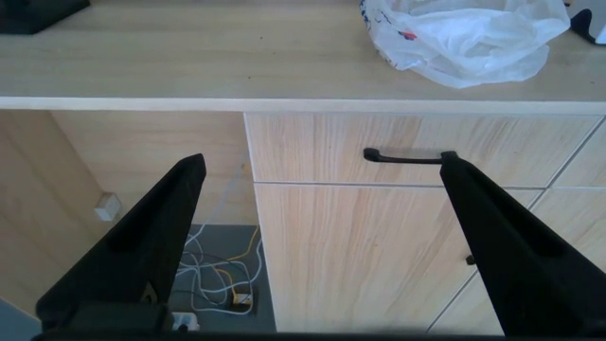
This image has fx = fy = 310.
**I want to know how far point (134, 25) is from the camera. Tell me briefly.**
The camera is 21.3 inches from point (134, 25).

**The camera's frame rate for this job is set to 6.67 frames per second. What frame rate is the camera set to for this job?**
The camera is set to 6.67 frames per second.

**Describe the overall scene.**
The camera looks past two black gripper fingers at a pale wood desk with matching cabinets and dark handles below it. A crumpled white plastic bag sits on the desktop. To the left is an open space under the desk, with white and yellow cables on a dark floor.

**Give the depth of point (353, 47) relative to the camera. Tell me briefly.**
The camera is 18.3 inches from point (353, 47).

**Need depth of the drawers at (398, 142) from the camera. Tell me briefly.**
The drawers at (398, 142) sits about 16.1 inches away.

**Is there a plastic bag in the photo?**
Yes, a white plastic bag is in view.

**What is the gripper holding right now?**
The gripper isn't holding anything; its jaws are open and empty.

